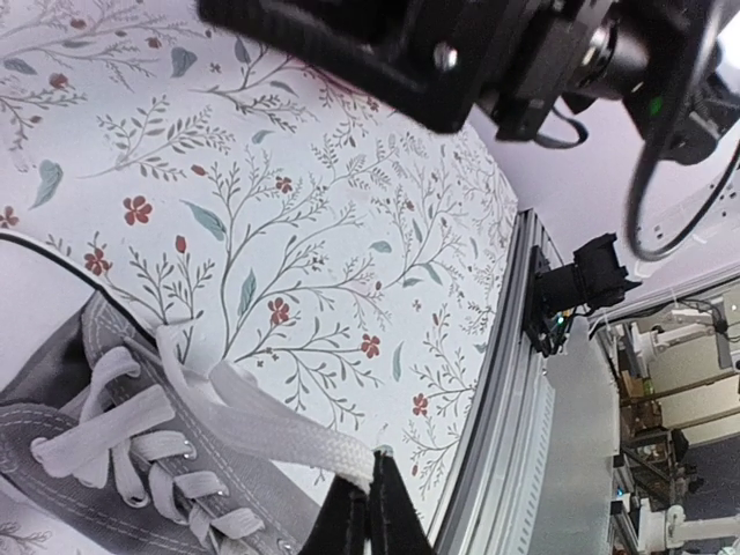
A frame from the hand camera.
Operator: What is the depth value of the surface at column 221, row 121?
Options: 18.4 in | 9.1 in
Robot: 9.1 in
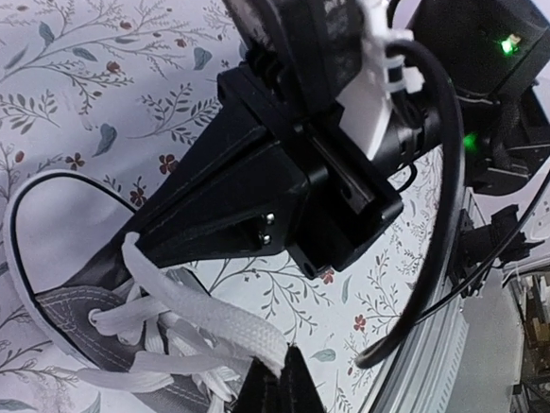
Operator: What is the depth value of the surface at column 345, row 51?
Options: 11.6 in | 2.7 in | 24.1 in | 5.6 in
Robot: 2.7 in
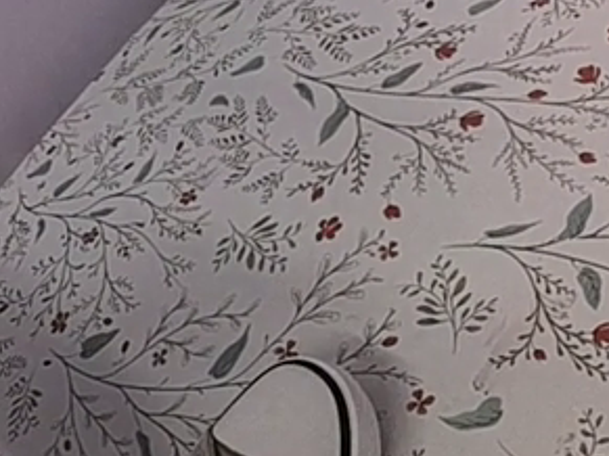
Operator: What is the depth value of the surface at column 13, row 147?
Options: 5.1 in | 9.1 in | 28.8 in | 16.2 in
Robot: 28.8 in
